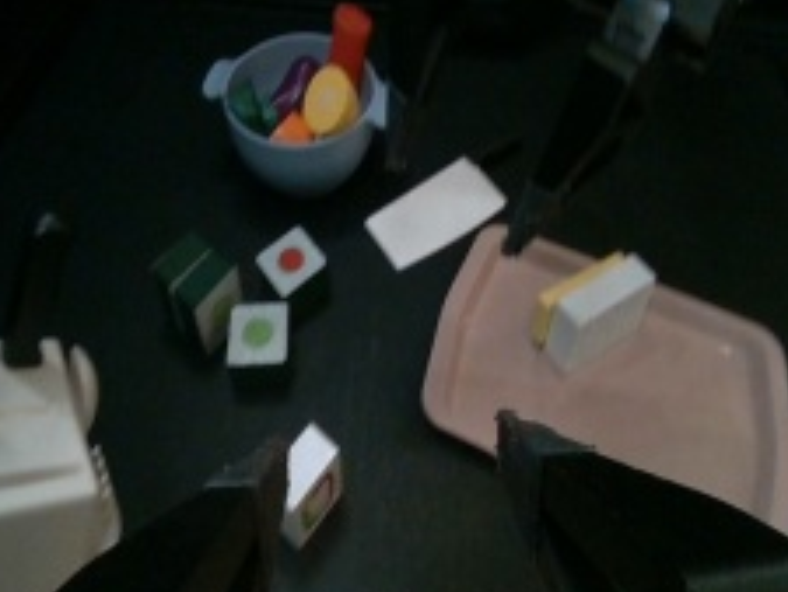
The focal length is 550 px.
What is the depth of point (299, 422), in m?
0.335
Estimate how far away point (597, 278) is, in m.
0.344
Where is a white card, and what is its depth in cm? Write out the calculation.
Location: (436, 215)
Opposite edges: (382, 248), (488, 180)
Size in pixels = √((488 - 382)² + (248 - 180)²) = 126 px
Physical size ≈ 10.1 cm
Distance from the camera = focal length · physical size / size in pixels = 550 · 10.1 / 126 = 44.1 cm
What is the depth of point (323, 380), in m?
0.350
